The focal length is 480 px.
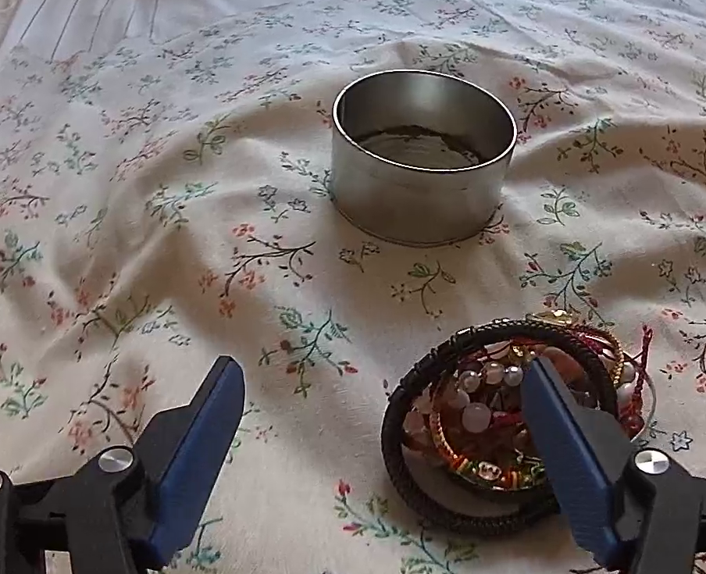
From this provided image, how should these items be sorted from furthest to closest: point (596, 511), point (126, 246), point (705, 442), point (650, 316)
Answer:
point (126, 246) → point (650, 316) → point (705, 442) → point (596, 511)

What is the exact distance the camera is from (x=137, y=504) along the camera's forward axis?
0.070 m

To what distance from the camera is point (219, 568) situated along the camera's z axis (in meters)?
0.132

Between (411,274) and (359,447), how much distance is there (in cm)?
9.6

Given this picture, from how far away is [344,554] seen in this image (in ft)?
0.489

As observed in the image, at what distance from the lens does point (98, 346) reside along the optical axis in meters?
0.242

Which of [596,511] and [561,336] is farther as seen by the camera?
[561,336]

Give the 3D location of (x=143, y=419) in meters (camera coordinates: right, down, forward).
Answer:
(-0.090, 0.058, 0.189)

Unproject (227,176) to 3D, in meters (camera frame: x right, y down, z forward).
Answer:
(-0.081, -0.070, 0.297)

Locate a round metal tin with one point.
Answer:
[423, 154]

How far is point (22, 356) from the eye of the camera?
9.25 inches

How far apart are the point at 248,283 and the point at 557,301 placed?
154 mm

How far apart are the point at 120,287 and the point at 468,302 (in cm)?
20.0

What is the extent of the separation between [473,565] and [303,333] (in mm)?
123

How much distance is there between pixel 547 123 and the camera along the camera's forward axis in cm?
30.4

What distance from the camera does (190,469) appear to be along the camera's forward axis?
85 millimetres

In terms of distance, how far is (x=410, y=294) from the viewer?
0.777 ft

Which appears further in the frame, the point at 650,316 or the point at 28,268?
the point at 28,268
